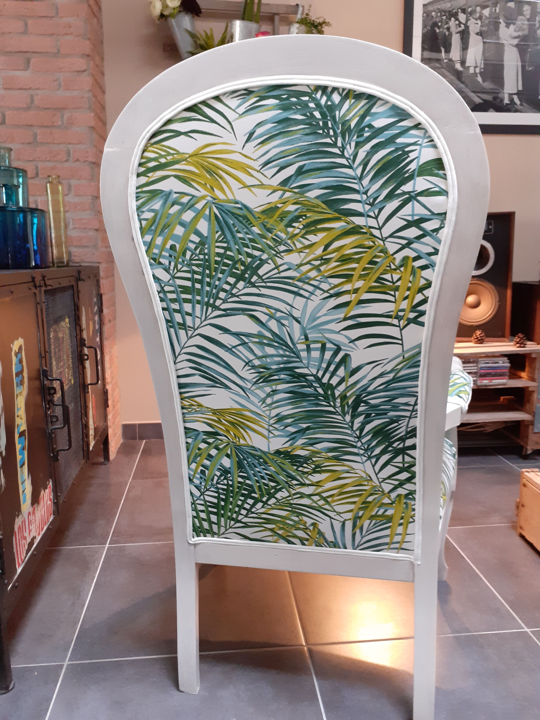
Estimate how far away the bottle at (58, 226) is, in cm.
193.7
